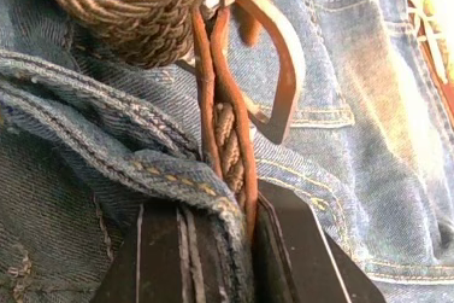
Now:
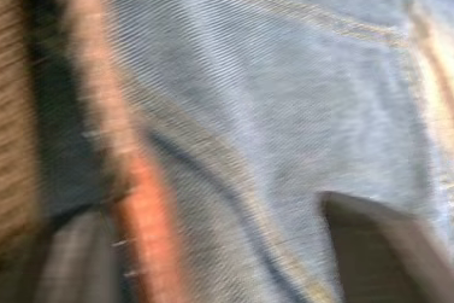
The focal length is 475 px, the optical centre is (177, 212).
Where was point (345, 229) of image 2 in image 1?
on the gripper
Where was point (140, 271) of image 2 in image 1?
moved
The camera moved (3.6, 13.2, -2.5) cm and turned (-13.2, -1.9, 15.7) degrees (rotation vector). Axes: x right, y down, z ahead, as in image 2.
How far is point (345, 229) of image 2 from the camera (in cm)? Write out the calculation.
Match in image 1: it moves with the camera, so can't triangulate
Depth ~ 8.7 cm
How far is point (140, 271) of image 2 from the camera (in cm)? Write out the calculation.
Match in image 1: it moved, so can't triangulate
Depth ~ 9.0 cm
